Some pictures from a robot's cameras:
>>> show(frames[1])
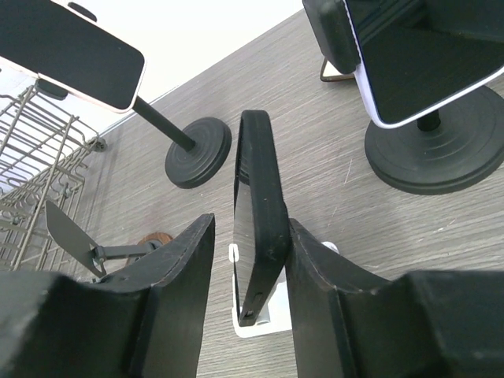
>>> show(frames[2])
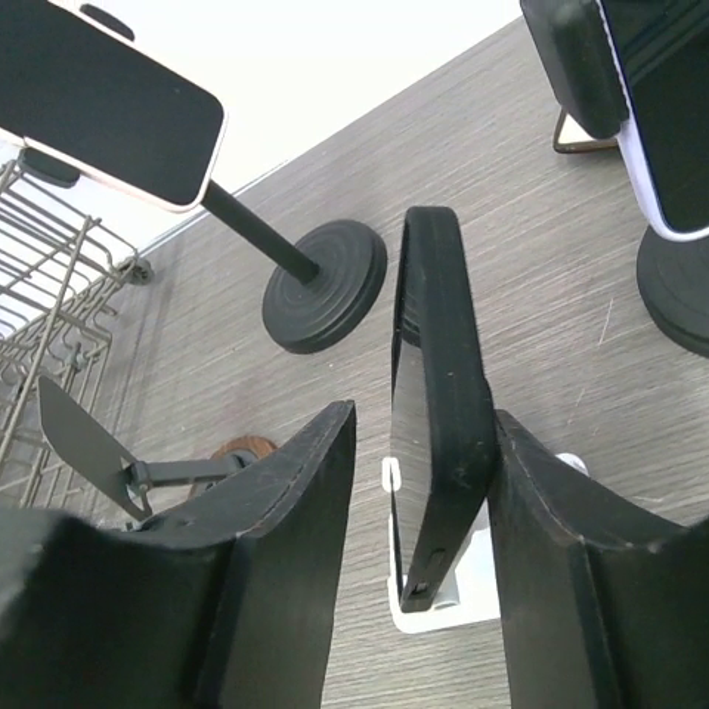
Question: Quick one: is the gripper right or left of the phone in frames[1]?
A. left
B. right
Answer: B. right

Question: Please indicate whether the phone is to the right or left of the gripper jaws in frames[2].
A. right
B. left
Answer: B. left

